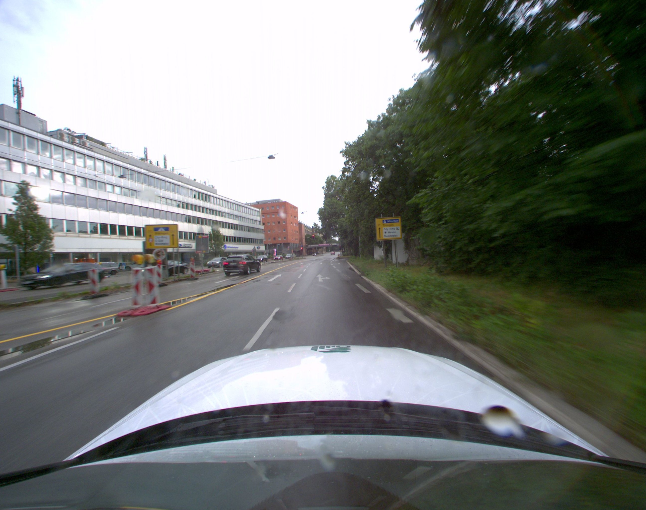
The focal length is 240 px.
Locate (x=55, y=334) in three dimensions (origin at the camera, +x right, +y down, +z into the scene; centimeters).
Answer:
(-556, 164, 493)

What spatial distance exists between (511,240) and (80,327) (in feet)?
34.8

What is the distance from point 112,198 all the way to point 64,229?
7792mm

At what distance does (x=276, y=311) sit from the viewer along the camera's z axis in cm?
649

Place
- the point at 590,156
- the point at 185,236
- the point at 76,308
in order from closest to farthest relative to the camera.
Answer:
the point at 590,156, the point at 76,308, the point at 185,236

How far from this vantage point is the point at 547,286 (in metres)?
6.77

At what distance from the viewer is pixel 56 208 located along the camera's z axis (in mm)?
29854

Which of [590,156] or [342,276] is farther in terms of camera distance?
[342,276]

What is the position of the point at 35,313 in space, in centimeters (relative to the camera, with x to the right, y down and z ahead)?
(-864, 176, 714)

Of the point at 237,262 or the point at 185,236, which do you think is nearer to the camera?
the point at 185,236

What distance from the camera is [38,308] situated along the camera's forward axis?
8051mm

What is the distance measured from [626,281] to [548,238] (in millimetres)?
1822

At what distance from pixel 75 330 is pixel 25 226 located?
104 ft

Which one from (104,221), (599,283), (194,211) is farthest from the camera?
(194,211)

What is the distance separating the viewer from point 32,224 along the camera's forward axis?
79.8ft

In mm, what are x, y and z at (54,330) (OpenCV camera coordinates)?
(-5814, 1630, 5155)

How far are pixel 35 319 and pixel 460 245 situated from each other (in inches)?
556

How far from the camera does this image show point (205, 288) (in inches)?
441

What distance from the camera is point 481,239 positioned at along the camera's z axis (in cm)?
926

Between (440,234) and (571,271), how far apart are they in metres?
4.77

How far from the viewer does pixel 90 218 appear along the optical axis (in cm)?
3324

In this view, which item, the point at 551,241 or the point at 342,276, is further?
the point at 342,276

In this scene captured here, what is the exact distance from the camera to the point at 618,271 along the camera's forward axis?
483 cm
